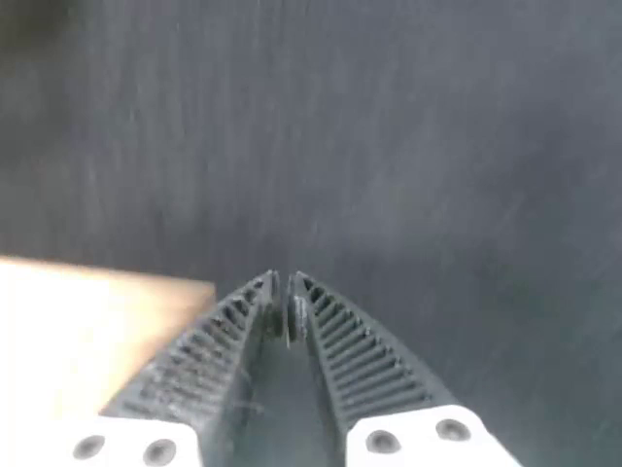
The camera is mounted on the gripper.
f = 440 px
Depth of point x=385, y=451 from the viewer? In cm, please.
7.6
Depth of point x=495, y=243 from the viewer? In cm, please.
17.3
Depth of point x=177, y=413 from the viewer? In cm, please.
8.1
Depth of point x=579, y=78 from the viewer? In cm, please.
19.3
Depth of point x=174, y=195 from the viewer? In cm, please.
17.4
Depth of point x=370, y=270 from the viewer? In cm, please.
16.9
